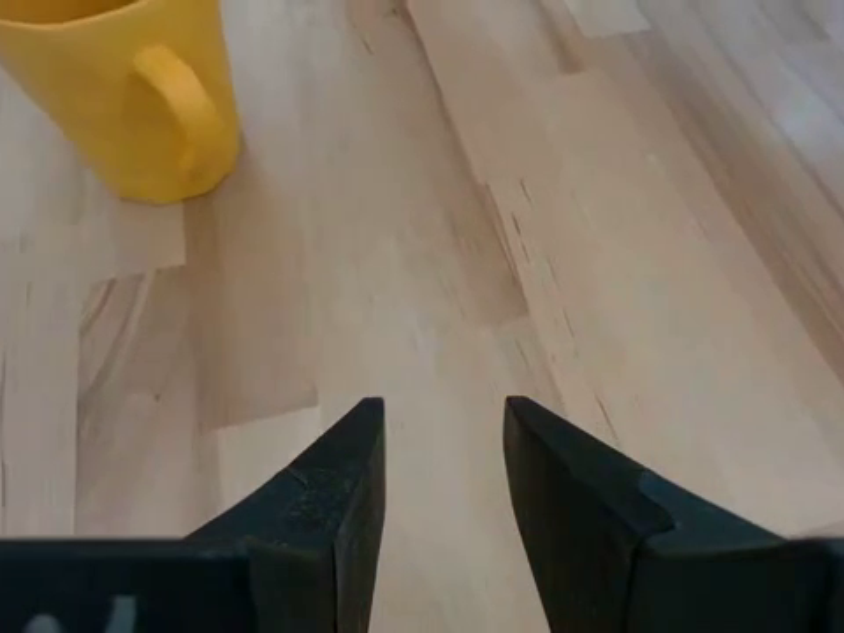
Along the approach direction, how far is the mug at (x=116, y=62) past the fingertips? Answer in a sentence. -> The gripper's remaining advance to be level with the mug at (x=116, y=62) is 4.9 in.
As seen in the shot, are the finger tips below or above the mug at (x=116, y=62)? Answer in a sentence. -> In the shot, the finger tips are below the mug at (x=116, y=62).
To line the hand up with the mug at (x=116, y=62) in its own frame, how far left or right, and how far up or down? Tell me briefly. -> Shift 4.3 in to the left and 2.8 in up.
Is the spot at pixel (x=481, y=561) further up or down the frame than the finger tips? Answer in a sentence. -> The spot at pixel (x=481, y=561) is further down in the frame.
